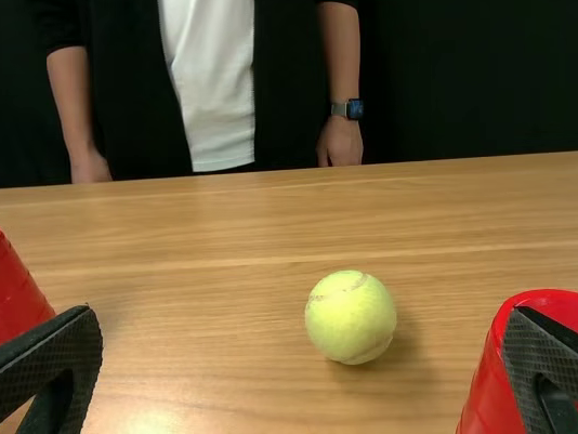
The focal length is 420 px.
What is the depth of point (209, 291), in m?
0.397
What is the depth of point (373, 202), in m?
0.526
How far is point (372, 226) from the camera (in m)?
0.475
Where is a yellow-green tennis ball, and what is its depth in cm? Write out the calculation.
Pixel: (350, 316)
Edge pixels: (335, 362), (365, 272)
Apparent size = sqrt((365 - 335)^2 + (362 - 272)^2) = 95 px
Real size: about 6.4 cm
Depth = focal length * real size / apparent size = 420 * 6.4 / 95 = 28.3 cm
